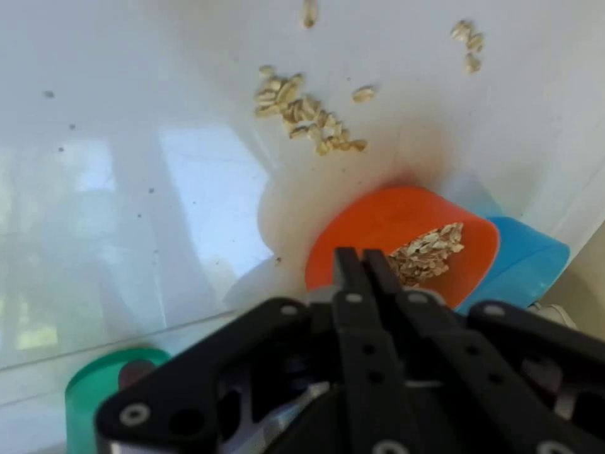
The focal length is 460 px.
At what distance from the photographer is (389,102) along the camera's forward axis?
0.744ft

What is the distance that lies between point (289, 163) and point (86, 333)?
0.14 m

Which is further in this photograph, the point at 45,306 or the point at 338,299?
the point at 45,306

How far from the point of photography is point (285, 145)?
213 mm

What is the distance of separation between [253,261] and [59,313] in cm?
10.2

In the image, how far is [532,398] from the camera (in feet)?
0.28

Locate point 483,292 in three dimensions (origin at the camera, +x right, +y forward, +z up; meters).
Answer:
(0.154, 0.407, -0.057)

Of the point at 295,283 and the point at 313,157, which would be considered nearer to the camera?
the point at 313,157

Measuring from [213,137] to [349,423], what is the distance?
143 mm

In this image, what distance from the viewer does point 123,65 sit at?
0.512ft

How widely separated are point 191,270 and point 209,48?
118mm

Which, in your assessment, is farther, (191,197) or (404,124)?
(404,124)

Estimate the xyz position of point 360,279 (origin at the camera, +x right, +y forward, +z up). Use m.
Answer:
(0.017, 0.142, -0.016)

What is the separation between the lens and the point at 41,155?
0.16 metres

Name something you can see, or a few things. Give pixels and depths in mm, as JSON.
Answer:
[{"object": "orange bowl", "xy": [377, 217], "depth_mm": 253}]

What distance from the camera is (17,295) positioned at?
0.20 meters

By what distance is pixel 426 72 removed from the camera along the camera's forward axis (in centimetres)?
22.6

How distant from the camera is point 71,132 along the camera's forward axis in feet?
0.53
